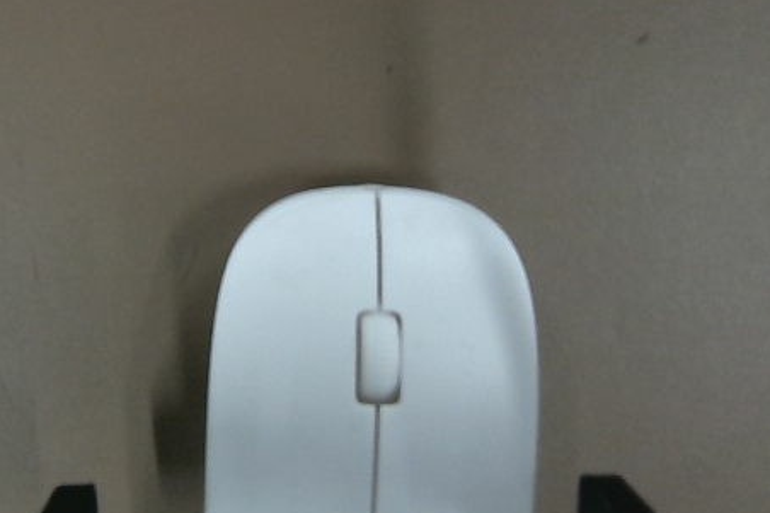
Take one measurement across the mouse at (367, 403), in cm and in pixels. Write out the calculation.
Physical size ≈ 5.7 cm
Edges: (208, 403), (537, 403)
Size in the image = 537 - 208 = 329 px
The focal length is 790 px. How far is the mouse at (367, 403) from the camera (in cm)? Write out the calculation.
Distance = focal length * physical size / size in the image = 790 * 5.7 / 329 = 13.7 cm
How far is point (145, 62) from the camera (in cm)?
14.3
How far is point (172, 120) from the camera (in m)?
0.146
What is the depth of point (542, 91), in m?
0.145
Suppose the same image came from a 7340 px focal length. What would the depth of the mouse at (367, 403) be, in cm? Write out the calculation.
Distance = focal length * physical size / size in the image = 7340 * 5.7 / 329 = 127.2 cm
